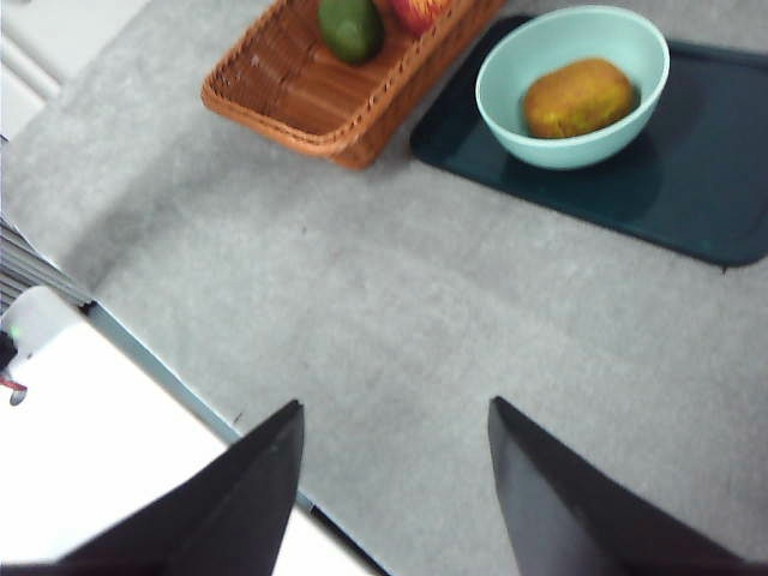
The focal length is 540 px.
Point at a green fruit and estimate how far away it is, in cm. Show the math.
Location: (351, 27)
Edges: (321, 32), (382, 32)
Size in pixels = 382 - 321 = 61 px
Actual size: about 5.5 cm
Distance from the camera = focal length * actual size / size in pixels = 540 * 5.5 / 61 = 48.7 cm
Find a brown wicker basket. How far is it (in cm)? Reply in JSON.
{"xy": [325, 84], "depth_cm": 51.8}
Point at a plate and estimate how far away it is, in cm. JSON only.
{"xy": [708, 193], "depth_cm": 34.0}
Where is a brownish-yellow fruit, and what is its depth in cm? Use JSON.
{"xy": [576, 99], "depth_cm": 35.6}
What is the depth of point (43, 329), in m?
0.502
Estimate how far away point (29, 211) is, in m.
0.604
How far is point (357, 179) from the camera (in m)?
0.456
